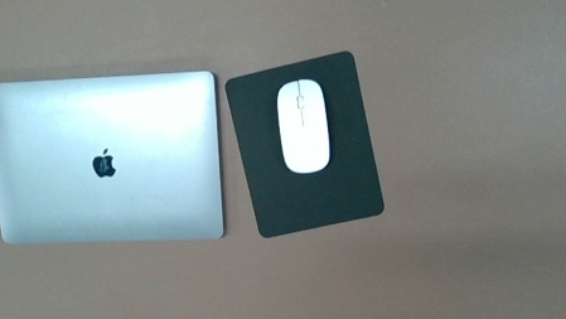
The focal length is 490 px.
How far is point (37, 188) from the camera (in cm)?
64.1
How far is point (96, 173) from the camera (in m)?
0.631
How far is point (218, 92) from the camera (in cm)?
61.4
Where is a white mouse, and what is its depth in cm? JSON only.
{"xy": [300, 101], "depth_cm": 58.6}
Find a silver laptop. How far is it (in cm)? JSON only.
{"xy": [102, 158], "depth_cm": 62.7}
